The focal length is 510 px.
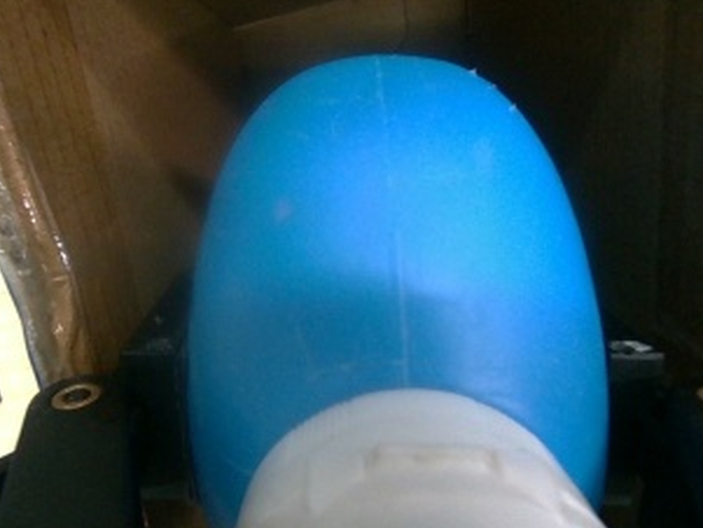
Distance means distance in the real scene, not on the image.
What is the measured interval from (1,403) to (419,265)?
0.302m

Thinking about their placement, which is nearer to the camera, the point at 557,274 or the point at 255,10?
the point at 557,274

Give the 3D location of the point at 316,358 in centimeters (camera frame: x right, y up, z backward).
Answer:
(-0.5, -1.2, -6.6)

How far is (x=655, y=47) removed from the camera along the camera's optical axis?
91 millimetres

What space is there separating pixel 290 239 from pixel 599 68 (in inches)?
3.28

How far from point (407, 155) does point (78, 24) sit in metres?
0.059

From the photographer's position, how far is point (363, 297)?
6.6cm

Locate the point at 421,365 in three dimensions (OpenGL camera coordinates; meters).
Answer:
(0.009, -0.013, -0.065)

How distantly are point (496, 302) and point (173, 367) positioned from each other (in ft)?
0.151

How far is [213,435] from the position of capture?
7.0 cm

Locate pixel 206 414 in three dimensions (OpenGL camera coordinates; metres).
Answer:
(-0.021, -0.021, -0.070)

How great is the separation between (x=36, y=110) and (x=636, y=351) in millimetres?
92

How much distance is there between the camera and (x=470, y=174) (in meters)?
0.071

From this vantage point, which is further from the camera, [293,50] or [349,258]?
[293,50]

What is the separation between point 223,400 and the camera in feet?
0.225

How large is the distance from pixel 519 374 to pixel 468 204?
23mm

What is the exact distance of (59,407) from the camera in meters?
0.064

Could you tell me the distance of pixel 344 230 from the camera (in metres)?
0.067

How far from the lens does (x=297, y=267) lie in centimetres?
6.8

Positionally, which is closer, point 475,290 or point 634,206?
point 475,290

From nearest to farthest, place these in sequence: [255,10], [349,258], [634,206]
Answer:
[349,258] < [634,206] < [255,10]

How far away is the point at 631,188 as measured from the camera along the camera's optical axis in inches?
3.97

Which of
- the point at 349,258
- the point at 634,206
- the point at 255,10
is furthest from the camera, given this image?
the point at 255,10
